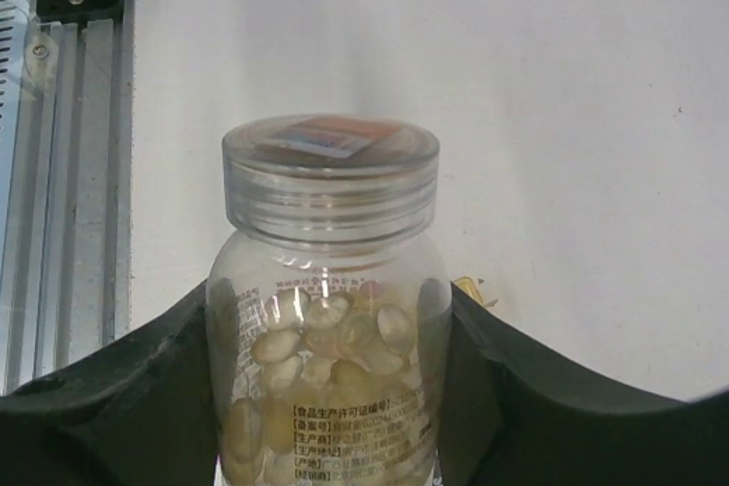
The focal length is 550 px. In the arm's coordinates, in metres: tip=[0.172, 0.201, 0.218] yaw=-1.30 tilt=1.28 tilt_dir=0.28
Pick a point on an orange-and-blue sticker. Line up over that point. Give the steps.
Orange-and-blue sticker: at (330, 137)
Spot straight below the gripper: (329, 285)
Gap right in the picture ≈ 0.002 m
Gap up in the picture ≈ 0.007 m
Picture right, in the arm's axes = (cos(yaw), sin(yaw)) = (cos(-1.30), sin(-1.30)) = (0.267, -0.964)
Picture up, in the arm's axes = (-sin(yaw), cos(yaw)) = (0.964, 0.267)
Move = gap right · picture right + gap up · picture up = 0.002 · (0.267, -0.964) + 0.007 · (0.964, 0.267) = (0.007, 0.000) m
Goal = tip + move = (0.172, 0.201) + (0.007, 0.000) = (0.179, 0.201) m
Distance to move = √(0.007² + 0.000²) = 0.007 m
Already lined up (within 0.02 m)? 0.007 < 0.02, so yes
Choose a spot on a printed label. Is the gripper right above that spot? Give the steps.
Printed label: at (354, 476)
Spot straight below the gripper: (329, 285)
Gap right in the picture ≈ 0.006 m
Gap up in the picture ≈ -0.046 m
Picture right, in the arm's axes = (cos(yaw), sin(yaw)) = (cos(-1.30), sin(-1.30)) = (0.267, -0.964)
Picture up, in the arm's axes = (-sin(yaw), cos(yaw)) = (0.964, 0.267)
Move = gap right · picture right + gap up · picture up = 0.006 · (0.267, -0.964) + (-0.046) · (0.964, 0.267) = (-0.043, -0.018) m
Goal = tip + move = (0.172, 0.201) + (-0.043, -0.018) = (0.129, 0.183) m
Distance to move = √((-0.043)² + (-0.018)²) = 0.047 m
Lined up (within 0.02 m)? 0.047 ≥ 0.02, so no
